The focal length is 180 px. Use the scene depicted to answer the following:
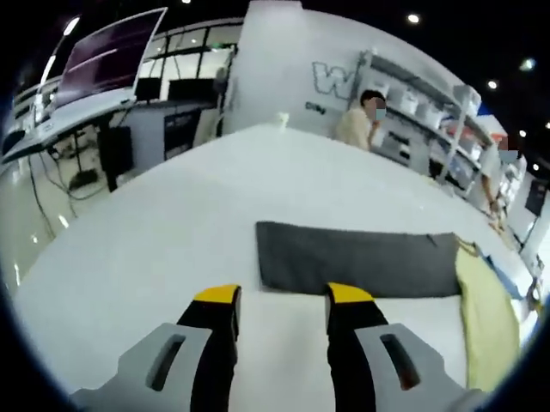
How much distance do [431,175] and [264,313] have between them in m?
2.814

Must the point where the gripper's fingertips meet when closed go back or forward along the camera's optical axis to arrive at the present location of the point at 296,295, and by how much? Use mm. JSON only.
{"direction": "forward", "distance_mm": 23}

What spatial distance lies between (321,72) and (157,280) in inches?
112.35

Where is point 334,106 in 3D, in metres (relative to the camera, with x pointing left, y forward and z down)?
(-0.800, 2.281, -1.445)

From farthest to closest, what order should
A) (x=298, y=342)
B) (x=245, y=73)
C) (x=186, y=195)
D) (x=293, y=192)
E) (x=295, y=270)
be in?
(x=245, y=73) → (x=293, y=192) → (x=186, y=195) → (x=295, y=270) → (x=298, y=342)

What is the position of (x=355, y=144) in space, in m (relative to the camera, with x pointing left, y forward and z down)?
(-0.591, 1.281, -0.484)

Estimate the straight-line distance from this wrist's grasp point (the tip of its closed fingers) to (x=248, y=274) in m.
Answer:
0.044

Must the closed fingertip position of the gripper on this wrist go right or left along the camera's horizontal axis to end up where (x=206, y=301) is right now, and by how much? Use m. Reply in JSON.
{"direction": "left", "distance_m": 0.034}

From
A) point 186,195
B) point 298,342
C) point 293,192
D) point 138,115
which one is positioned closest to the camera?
point 298,342

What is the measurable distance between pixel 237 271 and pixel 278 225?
83mm

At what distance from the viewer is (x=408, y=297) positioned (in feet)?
0.502

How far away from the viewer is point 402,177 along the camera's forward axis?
2.127 ft

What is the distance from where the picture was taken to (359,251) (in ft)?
0.678

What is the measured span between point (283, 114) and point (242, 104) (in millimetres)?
1953

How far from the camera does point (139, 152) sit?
1571 mm

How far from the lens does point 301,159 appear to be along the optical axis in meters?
0.483

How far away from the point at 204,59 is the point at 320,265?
11.946ft

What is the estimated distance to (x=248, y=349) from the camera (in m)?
0.099

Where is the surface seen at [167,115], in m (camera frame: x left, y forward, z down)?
(1.115, 1.403, -0.908)

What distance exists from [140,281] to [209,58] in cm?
358.2

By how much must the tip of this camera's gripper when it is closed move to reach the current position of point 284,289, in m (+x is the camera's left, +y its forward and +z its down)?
(-0.007, 0.025, 0.022)

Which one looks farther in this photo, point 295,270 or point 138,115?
point 138,115

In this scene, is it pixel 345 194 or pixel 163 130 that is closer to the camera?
pixel 345 194

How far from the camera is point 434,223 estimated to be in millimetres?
341

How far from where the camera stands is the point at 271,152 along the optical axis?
48.3 centimetres

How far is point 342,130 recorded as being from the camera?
134.4 centimetres

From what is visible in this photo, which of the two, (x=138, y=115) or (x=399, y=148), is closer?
(x=138, y=115)
